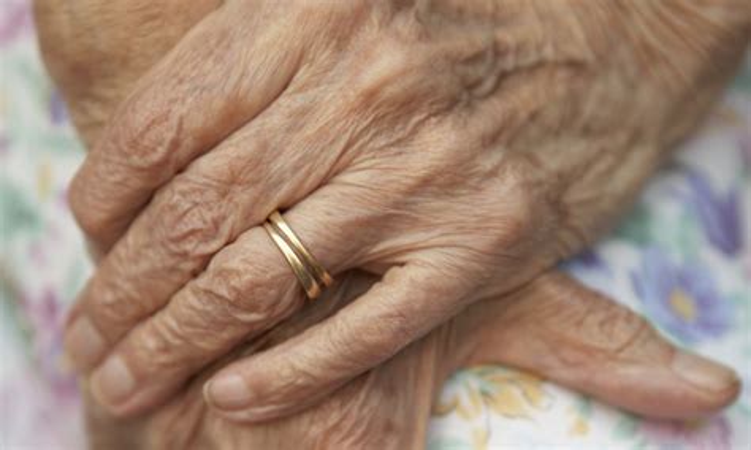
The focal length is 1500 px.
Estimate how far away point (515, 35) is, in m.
0.364
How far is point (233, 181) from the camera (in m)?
0.331
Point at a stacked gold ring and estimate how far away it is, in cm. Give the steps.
Pixel: (298, 257)
Edge pixels: (270, 216), (322, 290)
Size in pixels = sqrt((322 - 270)**2 + (290 - 216)**2) = 90 px
True size ~ 2.0 cm
Distance from the camera = focal length * true size / size in pixels = 1500 * 2.0 / 90 = 33.3 cm
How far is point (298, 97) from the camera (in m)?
0.331
